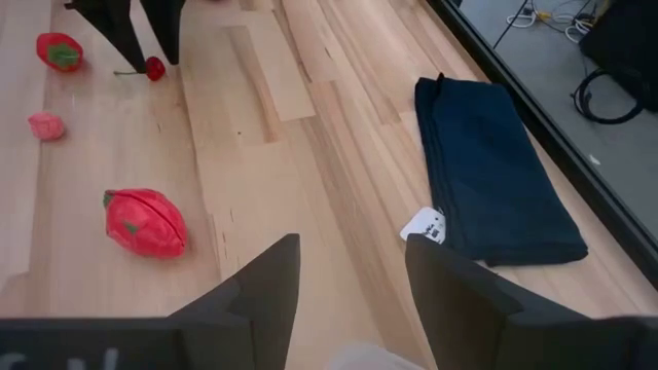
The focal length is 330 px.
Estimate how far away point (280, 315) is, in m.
0.077
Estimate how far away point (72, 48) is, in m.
0.355
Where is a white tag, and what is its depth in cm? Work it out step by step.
Position in the image: (426, 224)
Opposite edges: (408, 223), (446, 225)
Apparent span = √((446 − 408)² + (225 − 223)²) = 38 px
Actual span ≈ 3.7 cm
Depth = focal length × actual span ÷ apparent span = 330 × 3.7 ÷ 38 = 32.1 cm
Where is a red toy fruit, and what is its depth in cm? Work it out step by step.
Position in the image: (145, 224)
Opposite edges: (145, 189), (145, 255)
Apparent span = 255 − 189 = 66 px
Actual span ≈ 5.1 cm
Depth = focal length × actual span ÷ apparent span = 330 × 5.1 ÷ 66 = 25.5 cm
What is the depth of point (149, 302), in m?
0.258
